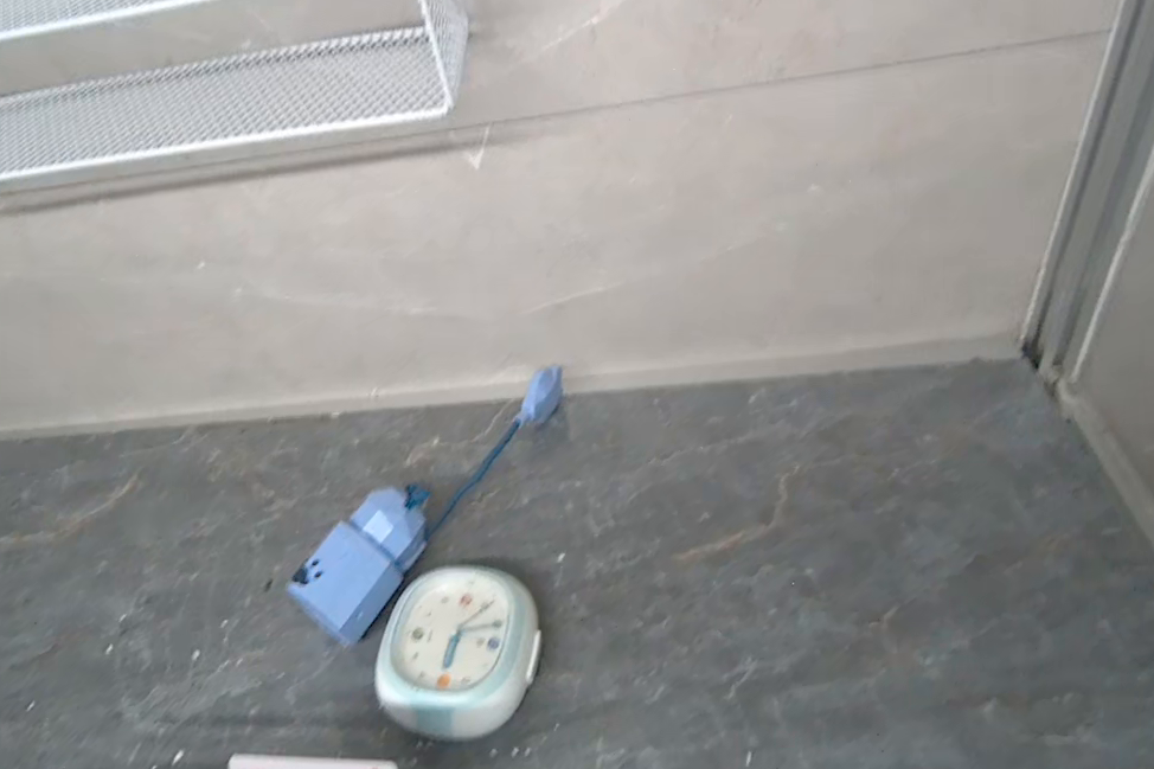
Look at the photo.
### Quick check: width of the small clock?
10.0 centimeters

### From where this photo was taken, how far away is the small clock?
49.6 centimeters

